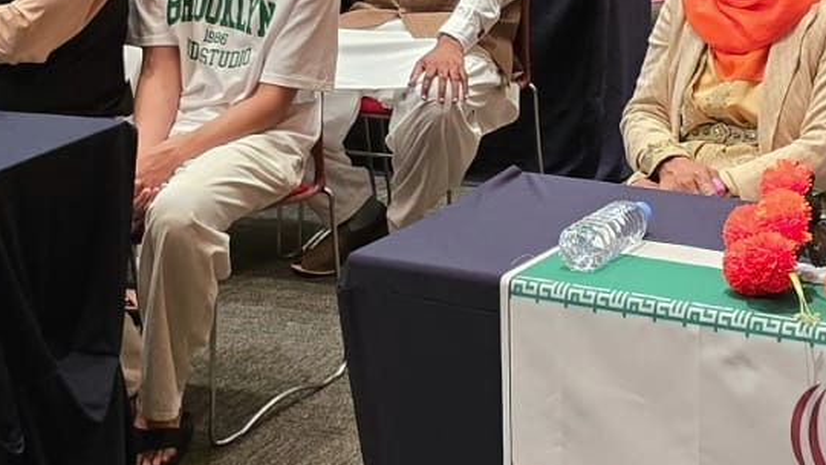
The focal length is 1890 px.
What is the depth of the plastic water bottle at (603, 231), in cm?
250.4
